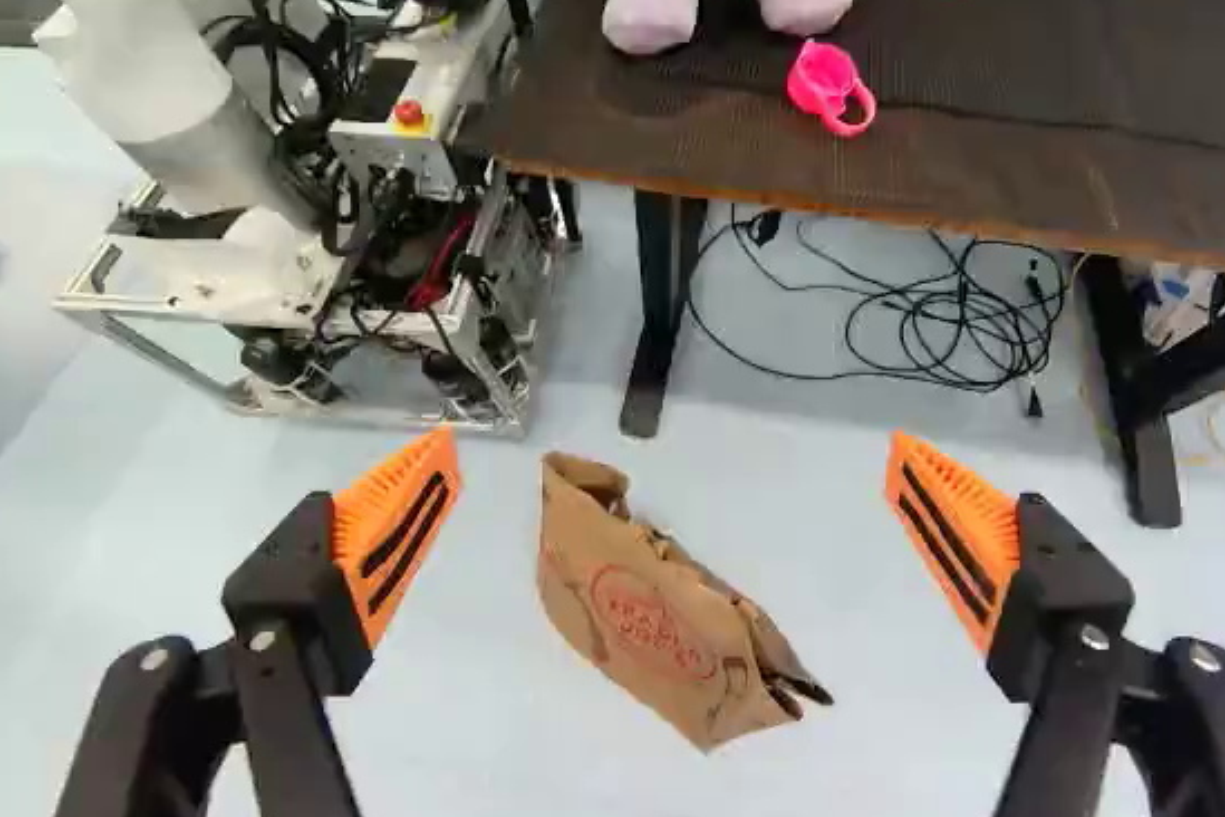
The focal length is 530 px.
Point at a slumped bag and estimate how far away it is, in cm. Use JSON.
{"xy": [659, 628], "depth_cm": 64.6}
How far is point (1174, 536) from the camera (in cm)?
87.8
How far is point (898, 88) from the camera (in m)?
0.440
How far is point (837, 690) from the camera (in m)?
0.774
